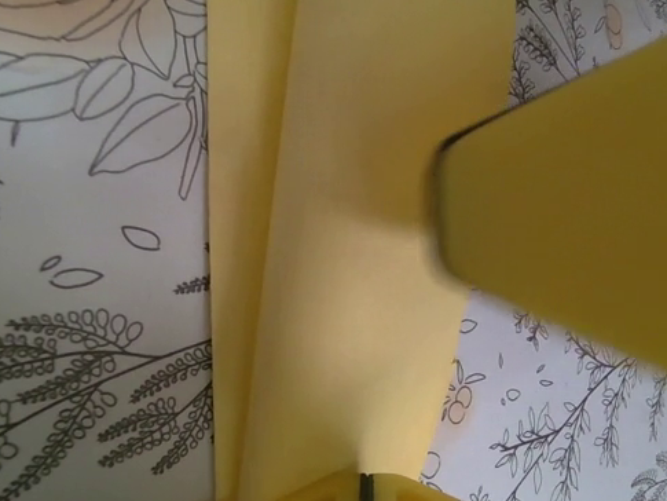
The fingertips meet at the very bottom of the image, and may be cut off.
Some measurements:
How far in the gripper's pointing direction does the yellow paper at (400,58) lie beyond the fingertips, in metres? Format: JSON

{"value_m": 0.04}

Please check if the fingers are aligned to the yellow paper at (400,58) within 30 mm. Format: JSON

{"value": false}

